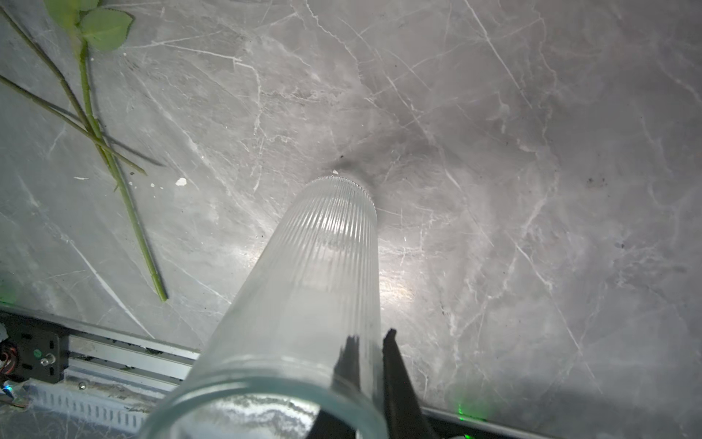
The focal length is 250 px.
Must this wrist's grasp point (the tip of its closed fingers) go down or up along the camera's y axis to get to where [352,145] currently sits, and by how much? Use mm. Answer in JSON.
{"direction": "up", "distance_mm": 115}

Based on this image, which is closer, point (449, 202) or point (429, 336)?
point (449, 202)

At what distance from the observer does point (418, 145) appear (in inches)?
9.90

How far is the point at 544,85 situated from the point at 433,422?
0.357 m

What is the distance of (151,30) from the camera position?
0.259 meters

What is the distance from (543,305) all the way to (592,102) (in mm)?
194

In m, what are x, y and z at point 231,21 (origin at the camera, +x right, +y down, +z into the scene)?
(-0.138, -0.182, 0.251)

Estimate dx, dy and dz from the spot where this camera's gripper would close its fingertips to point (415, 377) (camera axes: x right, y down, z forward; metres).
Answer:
(0.057, 0.129, 0.190)

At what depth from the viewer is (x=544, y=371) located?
271mm

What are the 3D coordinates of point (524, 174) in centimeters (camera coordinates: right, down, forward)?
(15.7, -3.5, 24.6)

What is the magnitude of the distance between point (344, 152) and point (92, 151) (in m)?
0.293

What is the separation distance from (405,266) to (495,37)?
0.227 meters

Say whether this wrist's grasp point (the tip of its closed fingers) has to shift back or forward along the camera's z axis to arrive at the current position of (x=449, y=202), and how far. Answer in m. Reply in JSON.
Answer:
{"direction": "forward", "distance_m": 0.162}

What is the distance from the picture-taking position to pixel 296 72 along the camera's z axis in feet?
0.828

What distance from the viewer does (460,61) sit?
0.238 m

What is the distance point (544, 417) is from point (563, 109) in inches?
12.30

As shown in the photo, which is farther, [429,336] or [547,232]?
[429,336]

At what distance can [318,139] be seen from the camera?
0.259 m

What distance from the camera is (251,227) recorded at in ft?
0.913

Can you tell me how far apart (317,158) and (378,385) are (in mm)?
224

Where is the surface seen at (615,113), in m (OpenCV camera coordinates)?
(0.235, -0.087, 0.232)

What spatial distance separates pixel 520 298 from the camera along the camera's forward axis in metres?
0.262

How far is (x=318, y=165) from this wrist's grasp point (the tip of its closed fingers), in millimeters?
200

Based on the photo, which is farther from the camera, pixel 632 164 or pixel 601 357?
pixel 601 357

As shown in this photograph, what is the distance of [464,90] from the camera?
241 mm
